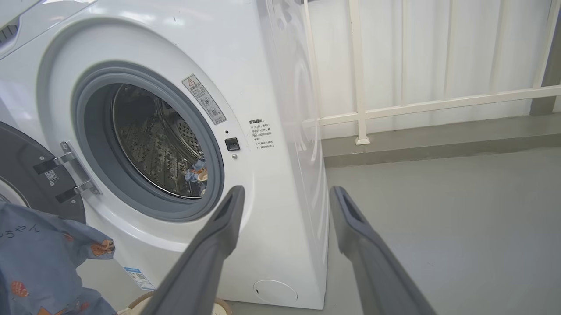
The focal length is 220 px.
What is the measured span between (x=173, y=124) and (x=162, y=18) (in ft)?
1.62

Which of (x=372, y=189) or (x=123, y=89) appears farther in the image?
(x=372, y=189)

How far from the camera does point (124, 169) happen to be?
515 millimetres

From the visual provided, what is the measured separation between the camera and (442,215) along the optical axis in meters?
0.66

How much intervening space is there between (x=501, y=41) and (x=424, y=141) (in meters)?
0.47

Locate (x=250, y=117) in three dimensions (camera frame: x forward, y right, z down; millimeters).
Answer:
(302, -42, -53)

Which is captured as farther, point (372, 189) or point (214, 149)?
point (372, 189)

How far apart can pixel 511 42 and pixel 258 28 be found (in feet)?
3.62

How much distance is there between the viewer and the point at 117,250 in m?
0.55

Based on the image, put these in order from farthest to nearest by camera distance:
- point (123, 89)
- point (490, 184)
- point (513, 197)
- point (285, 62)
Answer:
point (490, 184) → point (513, 197) → point (123, 89) → point (285, 62)

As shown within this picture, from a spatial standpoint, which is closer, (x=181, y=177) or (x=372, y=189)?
(x=181, y=177)

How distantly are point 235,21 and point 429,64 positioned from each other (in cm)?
94.4

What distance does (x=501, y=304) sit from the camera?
41.0 cm

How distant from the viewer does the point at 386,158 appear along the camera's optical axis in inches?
37.90

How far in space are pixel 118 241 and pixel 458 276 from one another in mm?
845

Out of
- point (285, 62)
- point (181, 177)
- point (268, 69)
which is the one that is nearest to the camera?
point (268, 69)

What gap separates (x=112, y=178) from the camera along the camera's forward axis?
1.542 ft

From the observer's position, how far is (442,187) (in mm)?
757

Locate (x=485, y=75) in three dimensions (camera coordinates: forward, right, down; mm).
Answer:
(845, 854, -329)

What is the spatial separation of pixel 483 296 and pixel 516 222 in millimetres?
282

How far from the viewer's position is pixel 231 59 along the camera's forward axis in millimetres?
272

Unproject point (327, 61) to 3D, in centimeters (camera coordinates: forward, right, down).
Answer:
(93.7, 20.8, -41.1)

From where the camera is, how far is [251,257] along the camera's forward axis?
0.44 m
